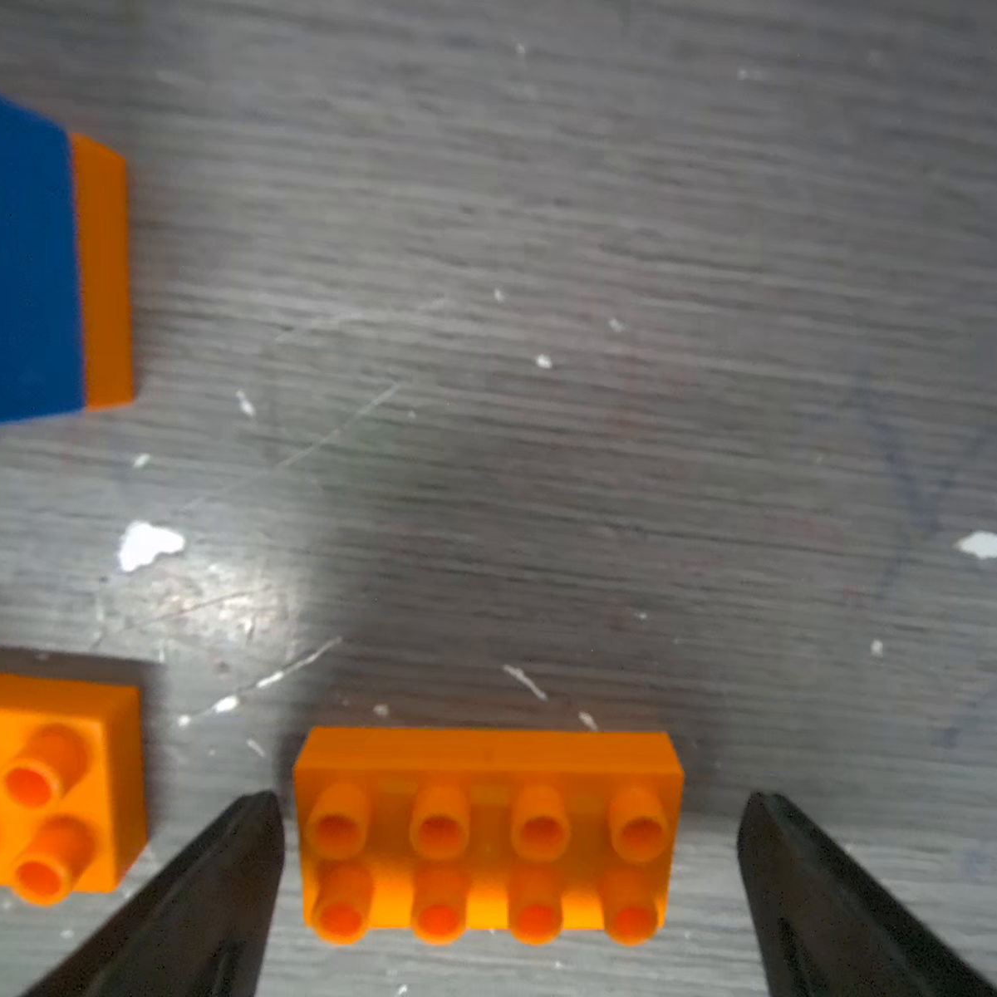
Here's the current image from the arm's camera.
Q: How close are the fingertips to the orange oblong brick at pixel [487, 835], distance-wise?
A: 0.3 inches
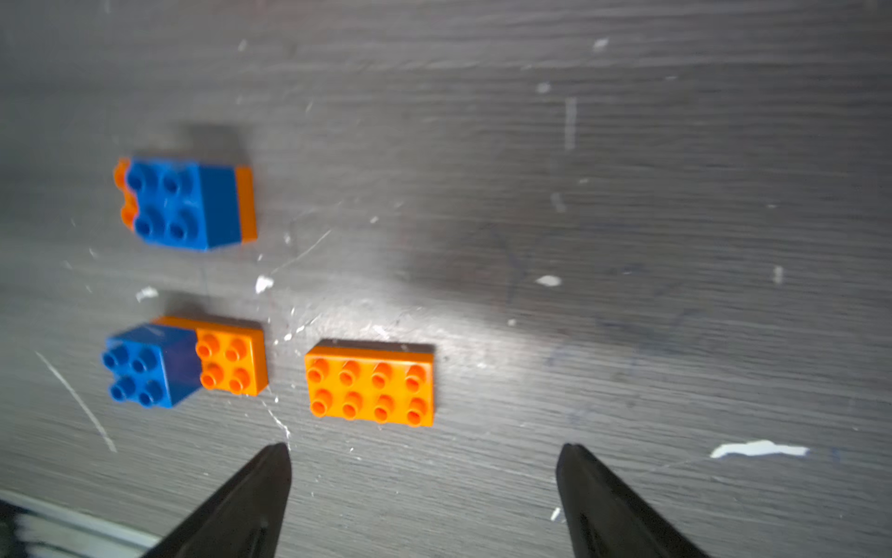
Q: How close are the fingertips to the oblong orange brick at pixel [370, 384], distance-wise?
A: 2.3 inches
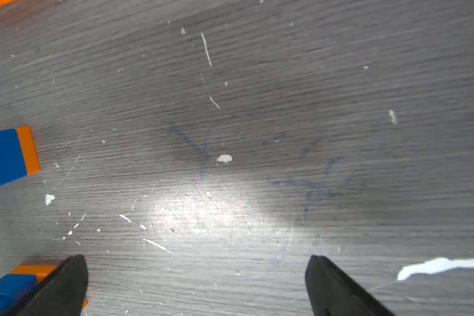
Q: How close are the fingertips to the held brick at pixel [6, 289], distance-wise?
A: 6.6 inches
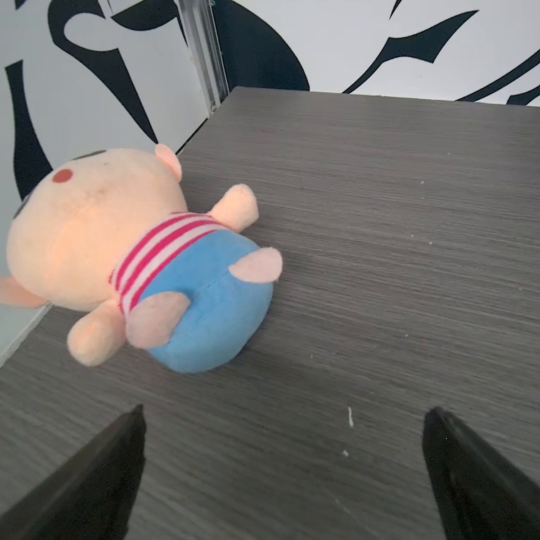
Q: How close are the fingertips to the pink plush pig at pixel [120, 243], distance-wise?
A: 5.1 inches
